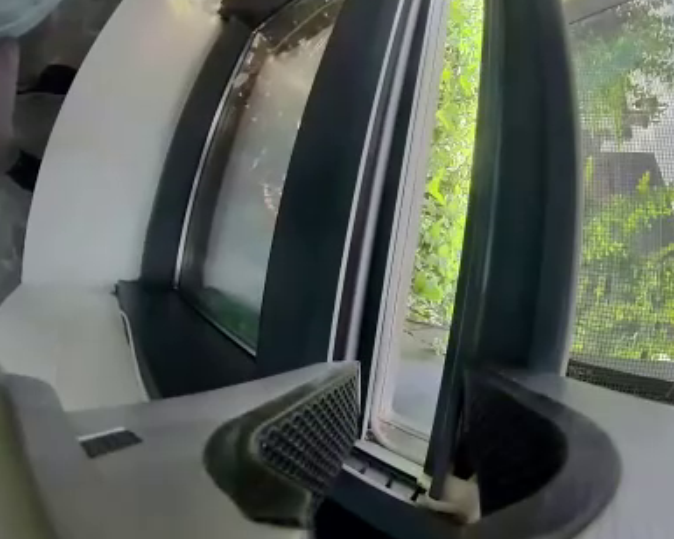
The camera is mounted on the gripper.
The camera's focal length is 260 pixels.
Operator: What's the camera depth reading for the surface at [342, 69]?
Options: 9 cm | 16 cm | 4 cm
Robot: 16 cm
Operator: please estimate depth for the surface at [375, 107]
Options: 13 cm | 8 cm | 5 cm
Robot: 13 cm
Operator: Is the surface at [321, 160] more than 30 cm from where the picture was taken?
Options: No | Yes
Robot: No
Operator: Compute the depth of the surface at [307, 109] in camera coordinates.
Options: 19 cm | 9 cm
Robot: 19 cm
Operator: For this image, is the surface at [370, 380] less than 6 cm away from the camera?
Options: Yes | No
Robot: No
Operator: Estimate the distance from the camera to the surface at [291, 266].
Options: 9 cm | 18 cm | 33 cm | 5 cm
Robot: 18 cm
